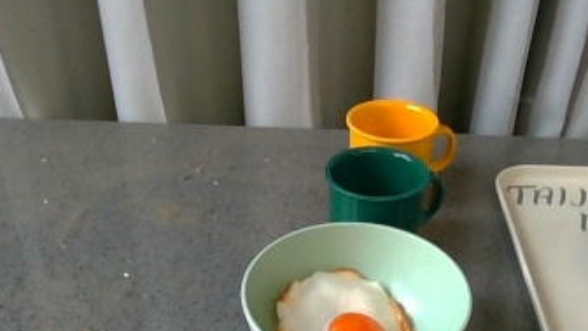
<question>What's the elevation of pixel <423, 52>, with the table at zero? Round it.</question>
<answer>3 inches</answer>
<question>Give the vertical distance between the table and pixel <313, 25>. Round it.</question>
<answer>4 inches</answer>
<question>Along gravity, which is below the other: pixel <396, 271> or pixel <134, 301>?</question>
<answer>pixel <134, 301></answer>
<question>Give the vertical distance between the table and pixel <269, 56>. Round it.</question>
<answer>3 inches</answer>
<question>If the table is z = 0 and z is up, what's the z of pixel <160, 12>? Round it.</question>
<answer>5 inches</answer>
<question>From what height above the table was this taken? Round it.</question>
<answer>12 inches</answer>
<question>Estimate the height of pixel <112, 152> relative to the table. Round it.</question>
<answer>0 inches</answer>
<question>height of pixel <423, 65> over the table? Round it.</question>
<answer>3 inches</answer>
